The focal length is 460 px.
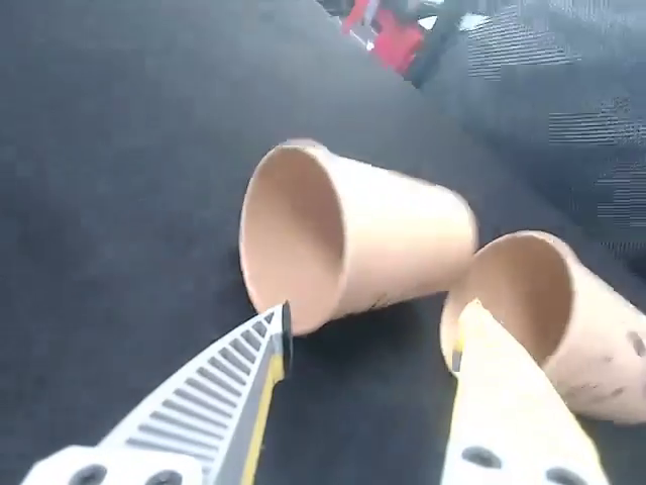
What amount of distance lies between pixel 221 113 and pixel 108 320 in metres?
0.138

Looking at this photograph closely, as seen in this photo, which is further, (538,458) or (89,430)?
(89,430)

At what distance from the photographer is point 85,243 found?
0.178 meters

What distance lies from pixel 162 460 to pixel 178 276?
12.0 centimetres

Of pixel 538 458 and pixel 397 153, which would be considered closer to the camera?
pixel 538 458

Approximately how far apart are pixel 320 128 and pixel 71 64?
141mm

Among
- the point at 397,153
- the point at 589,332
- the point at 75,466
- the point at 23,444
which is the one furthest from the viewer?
the point at 397,153

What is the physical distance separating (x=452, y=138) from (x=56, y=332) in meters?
0.300

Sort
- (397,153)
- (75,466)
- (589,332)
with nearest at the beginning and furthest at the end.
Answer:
(75,466)
(589,332)
(397,153)

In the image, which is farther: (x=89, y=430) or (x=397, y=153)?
(x=397, y=153)

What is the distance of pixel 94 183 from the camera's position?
198mm

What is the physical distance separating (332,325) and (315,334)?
0.035 ft

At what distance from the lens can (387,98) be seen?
349 millimetres

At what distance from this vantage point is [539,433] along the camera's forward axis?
79mm

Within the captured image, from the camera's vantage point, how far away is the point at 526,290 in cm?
21.6

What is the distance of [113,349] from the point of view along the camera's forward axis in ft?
0.522

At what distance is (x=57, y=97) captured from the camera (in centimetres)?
21.7

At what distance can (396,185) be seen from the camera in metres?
0.168

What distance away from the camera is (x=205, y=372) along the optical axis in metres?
0.099

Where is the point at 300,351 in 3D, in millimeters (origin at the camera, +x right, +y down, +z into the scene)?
(-5, 47, 189)

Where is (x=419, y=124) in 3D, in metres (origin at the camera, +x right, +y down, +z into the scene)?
(0.081, -0.085, 0.348)

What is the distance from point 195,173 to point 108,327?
0.090 meters

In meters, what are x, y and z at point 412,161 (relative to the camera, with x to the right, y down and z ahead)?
(0.069, -0.052, 0.315)
